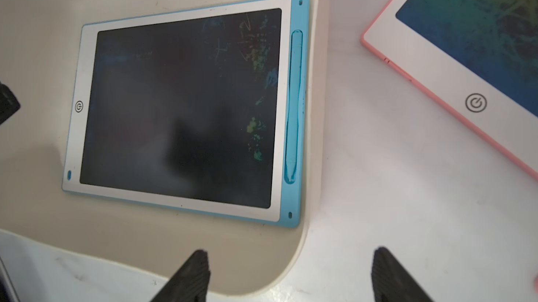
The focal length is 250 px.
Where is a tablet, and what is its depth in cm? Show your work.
Position in the image: (180, 109)
Edge pixels: (181, 208), (189, 10)
Size in the image = sqrt((189 - 181)**2 + (208 - 10)**2) = 198 px
True size ~ 17.7 cm
Depth = focal length * true size / size in the image = 250 * 17.7 / 198 = 22.3 cm
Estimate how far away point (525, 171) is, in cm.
16.4
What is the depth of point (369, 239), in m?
0.189
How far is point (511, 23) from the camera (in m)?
0.173
